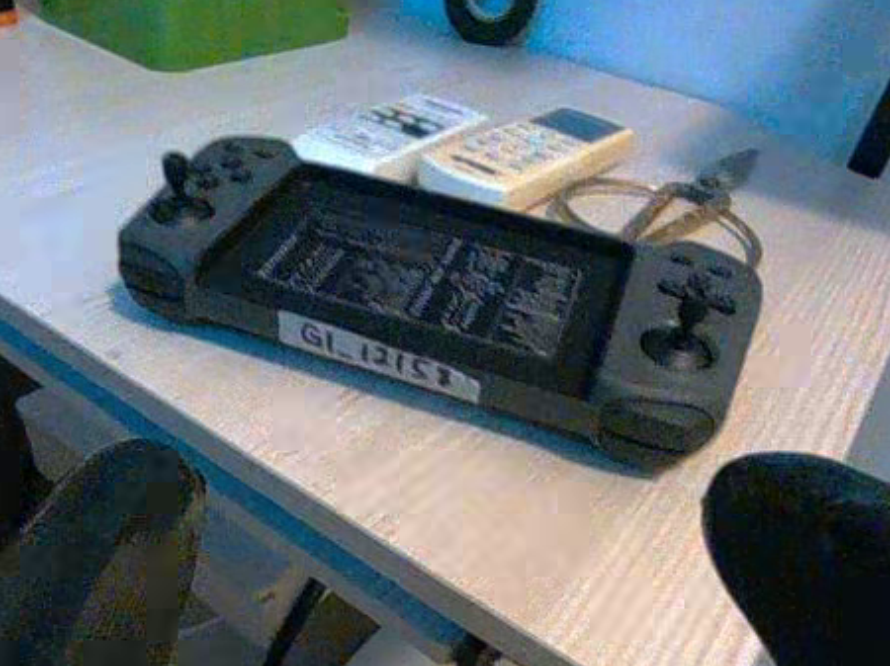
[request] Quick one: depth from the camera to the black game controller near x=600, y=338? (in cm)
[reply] 24.6 centimetres
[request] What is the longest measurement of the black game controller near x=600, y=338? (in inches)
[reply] 7.9 inches
